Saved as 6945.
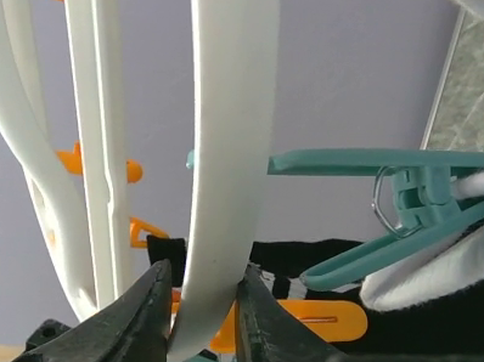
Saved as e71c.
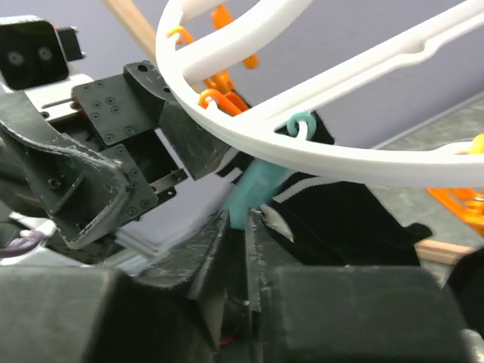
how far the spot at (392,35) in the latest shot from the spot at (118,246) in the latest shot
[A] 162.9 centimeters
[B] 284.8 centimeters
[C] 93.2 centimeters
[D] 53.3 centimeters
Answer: C
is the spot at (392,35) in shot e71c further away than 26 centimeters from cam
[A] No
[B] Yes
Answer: B
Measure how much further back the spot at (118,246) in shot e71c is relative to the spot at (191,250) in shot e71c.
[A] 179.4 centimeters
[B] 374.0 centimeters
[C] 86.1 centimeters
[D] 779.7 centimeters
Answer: C
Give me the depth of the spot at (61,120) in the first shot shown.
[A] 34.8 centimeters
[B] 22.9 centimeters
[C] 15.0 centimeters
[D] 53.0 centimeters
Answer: D
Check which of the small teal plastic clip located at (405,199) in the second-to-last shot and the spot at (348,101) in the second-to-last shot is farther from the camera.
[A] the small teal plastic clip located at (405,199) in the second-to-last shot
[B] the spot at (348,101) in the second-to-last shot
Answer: B
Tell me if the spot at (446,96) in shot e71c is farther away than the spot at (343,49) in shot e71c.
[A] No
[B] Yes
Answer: B
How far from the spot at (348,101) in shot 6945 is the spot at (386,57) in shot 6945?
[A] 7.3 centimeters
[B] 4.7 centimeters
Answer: A
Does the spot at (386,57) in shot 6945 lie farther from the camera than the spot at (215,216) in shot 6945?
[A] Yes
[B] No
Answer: A
